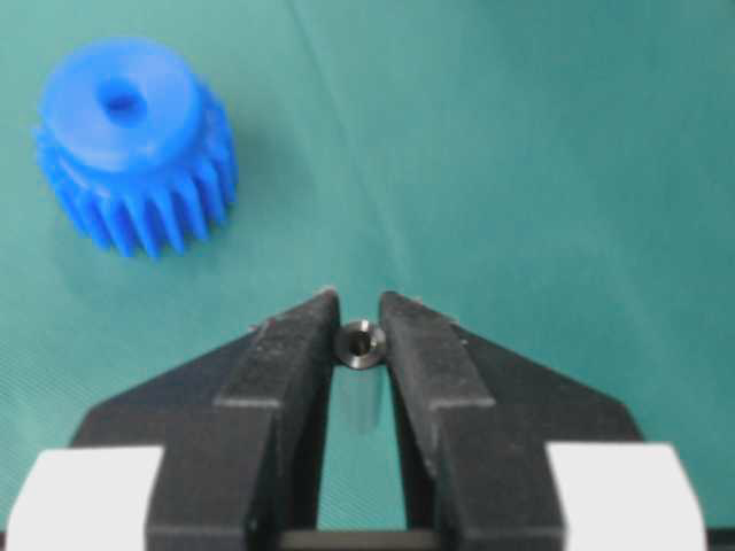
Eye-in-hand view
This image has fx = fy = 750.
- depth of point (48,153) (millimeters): 251
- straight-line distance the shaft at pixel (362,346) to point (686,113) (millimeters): 233
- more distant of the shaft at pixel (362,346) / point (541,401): shaft at pixel (362,346)
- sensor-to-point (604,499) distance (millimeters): 68
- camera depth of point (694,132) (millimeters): 312
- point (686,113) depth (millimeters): 316
